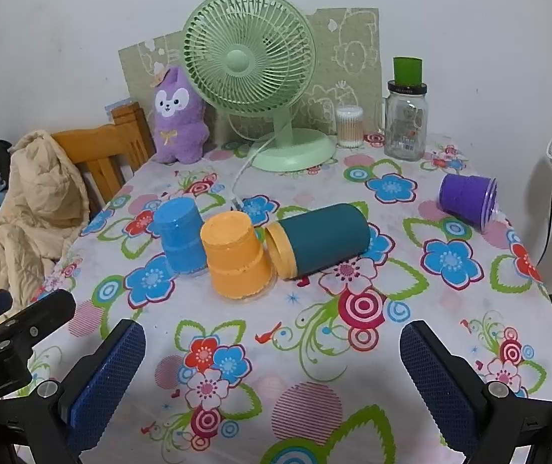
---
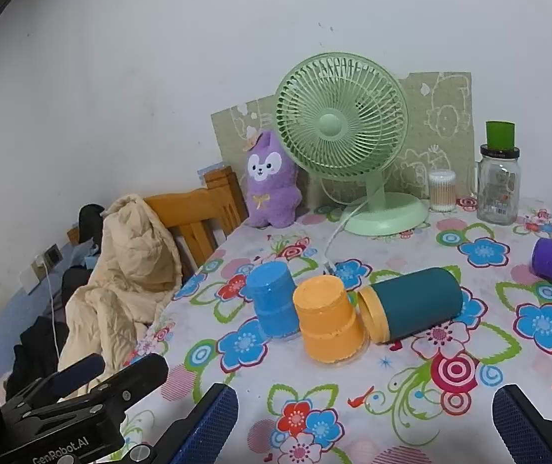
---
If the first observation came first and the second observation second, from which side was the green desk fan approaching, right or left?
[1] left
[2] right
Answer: 1
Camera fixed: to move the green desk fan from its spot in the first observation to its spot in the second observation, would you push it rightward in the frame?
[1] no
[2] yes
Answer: 2
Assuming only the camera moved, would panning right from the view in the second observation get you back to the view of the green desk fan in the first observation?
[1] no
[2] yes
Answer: 2
